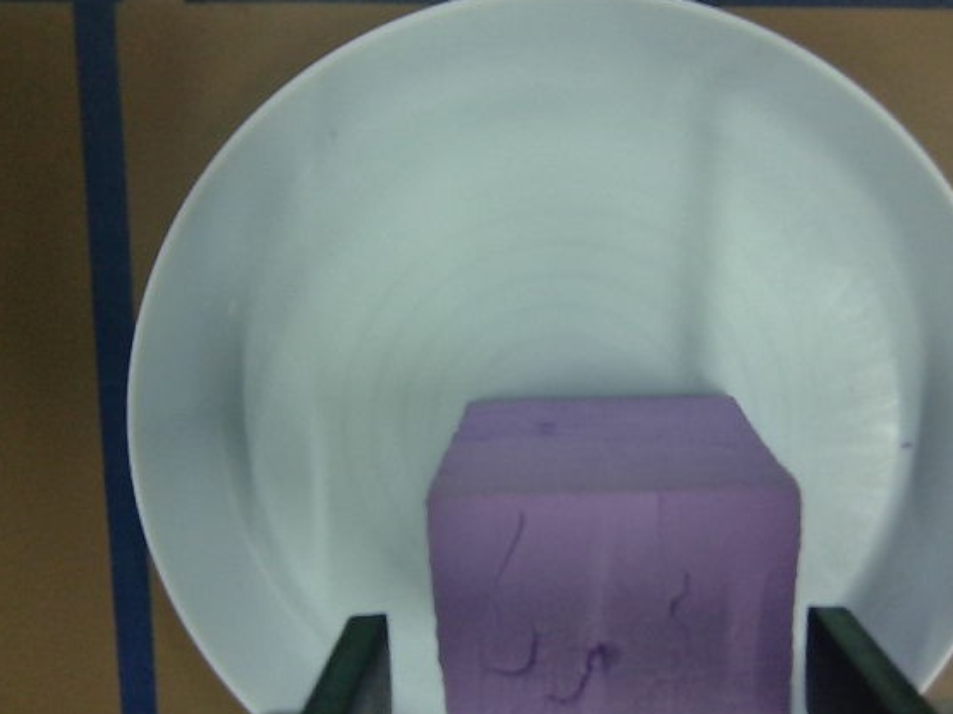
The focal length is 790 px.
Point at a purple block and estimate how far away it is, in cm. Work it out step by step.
Location: (617, 610)
Edges: (433, 579), (795, 579)
Span in pixels = 795 - 433 = 362 px
Physical span ~ 5.9 cm
Depth = focal length * physical span / span in pixels = 790 * 5.9 / 362 = 12.9 cm
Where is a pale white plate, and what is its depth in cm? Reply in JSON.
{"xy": [581, 232], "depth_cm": 18.1}
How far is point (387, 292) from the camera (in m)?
0.186
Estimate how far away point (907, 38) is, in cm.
17.3
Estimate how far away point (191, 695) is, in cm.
21.0
